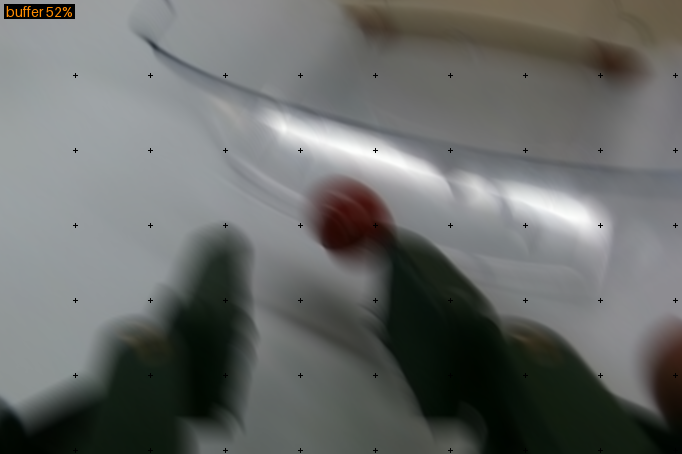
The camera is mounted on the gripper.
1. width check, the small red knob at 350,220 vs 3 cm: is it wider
no
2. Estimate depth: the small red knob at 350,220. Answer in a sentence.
The picture puts the small red knob at 350,220 at a depth of 9.9 cm.
